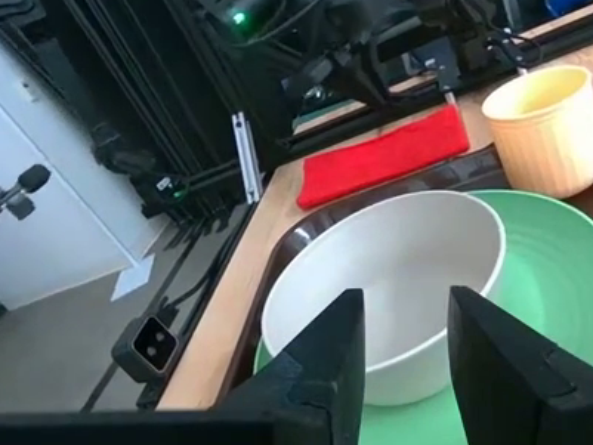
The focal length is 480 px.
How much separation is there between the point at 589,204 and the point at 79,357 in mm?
2885

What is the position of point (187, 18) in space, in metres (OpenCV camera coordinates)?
(-0.158, -0.301, 0.727)

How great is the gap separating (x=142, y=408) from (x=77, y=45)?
3.02 meters

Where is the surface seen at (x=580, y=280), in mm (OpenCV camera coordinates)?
(180, 37, 282)

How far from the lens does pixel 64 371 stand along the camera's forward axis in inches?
106.93

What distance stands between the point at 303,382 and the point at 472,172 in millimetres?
467

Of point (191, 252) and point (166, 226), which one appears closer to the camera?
point (191, 252)

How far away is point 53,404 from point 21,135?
157.0 centimetres

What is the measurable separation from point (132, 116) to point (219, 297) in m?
2.88

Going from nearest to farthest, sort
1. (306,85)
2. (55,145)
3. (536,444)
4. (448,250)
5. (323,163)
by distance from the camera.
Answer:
(536,444)
(448,250)
(306,85)
(323,163)
(55,145)

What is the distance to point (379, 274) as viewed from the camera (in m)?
0.40

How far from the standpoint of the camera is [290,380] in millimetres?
64

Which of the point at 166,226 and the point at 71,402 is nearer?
the point at 71,402

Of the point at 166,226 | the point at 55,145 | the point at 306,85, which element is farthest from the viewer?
the point at 166,226

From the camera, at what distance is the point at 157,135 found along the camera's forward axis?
321.1cm

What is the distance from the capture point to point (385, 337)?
35.5 centimetres

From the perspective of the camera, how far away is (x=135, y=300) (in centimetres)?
302.5

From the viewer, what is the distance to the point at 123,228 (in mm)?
3465

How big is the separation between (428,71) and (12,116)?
290.1cm

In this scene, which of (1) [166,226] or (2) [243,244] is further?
(1) [166,226]

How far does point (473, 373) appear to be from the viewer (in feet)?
0.26

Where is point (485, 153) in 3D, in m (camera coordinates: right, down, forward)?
(0.207, -0.076, 0.500)

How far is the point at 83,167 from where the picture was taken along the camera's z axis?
330.7cm
